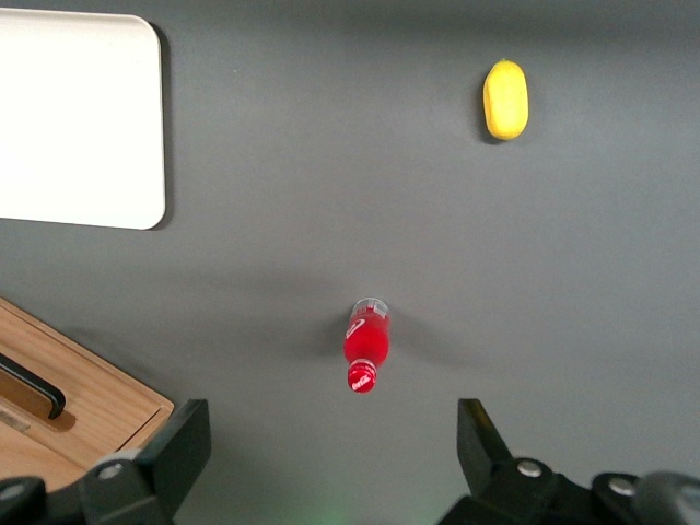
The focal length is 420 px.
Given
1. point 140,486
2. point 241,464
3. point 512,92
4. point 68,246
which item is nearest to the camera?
point 140,486

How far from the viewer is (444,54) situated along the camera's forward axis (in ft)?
1.668

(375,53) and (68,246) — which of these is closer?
(375,53)

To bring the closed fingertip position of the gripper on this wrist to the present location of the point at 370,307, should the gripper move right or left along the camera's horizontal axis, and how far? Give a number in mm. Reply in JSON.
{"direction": "right", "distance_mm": 30}

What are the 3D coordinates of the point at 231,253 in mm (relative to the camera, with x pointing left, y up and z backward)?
(169, 14, -577)

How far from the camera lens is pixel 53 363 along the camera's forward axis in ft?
1.857

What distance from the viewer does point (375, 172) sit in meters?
0.543

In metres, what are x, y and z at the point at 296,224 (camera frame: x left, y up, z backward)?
(0.077, 0.051, -0.563)

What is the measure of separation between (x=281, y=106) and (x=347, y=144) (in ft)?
0.314

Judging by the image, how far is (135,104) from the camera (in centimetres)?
54.0

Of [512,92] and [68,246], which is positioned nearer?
[512,92]

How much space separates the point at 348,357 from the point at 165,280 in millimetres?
313

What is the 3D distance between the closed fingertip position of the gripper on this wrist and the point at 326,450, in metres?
0.529

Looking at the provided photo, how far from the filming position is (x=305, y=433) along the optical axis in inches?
24.70

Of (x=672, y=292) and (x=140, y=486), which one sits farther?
(x=672, y=292)

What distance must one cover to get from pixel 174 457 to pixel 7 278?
0.668 meters

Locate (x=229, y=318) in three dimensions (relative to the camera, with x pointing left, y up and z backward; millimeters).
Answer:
(178, -79, -597)

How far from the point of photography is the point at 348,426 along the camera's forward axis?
62.1 cm

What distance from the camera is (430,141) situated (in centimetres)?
53.1

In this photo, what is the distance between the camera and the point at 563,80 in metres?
0.506

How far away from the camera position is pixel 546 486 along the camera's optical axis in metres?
0.089

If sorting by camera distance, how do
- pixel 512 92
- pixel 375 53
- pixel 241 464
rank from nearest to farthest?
pixel 512 92 < pixel 375 53 < pixel 241 464

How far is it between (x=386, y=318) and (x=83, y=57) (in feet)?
1.681

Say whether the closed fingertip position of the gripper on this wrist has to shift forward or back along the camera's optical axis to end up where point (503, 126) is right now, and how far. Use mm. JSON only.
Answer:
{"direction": "forward", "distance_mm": 324}

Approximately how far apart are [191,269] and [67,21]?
1.134 feet

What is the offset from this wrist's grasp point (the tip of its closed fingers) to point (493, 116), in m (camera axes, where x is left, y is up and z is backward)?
(-0.168, 0.221, -0.325)

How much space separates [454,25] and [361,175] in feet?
0.685
